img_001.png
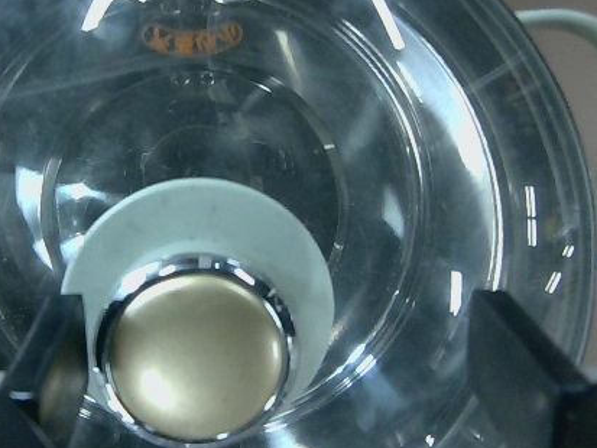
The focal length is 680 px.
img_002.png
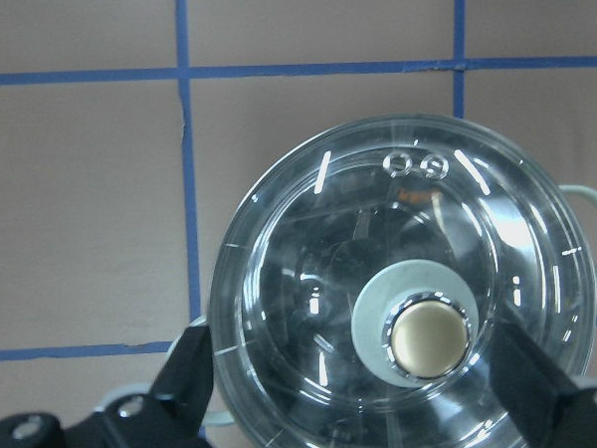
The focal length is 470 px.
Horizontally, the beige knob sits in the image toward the right.
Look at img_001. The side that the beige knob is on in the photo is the left.
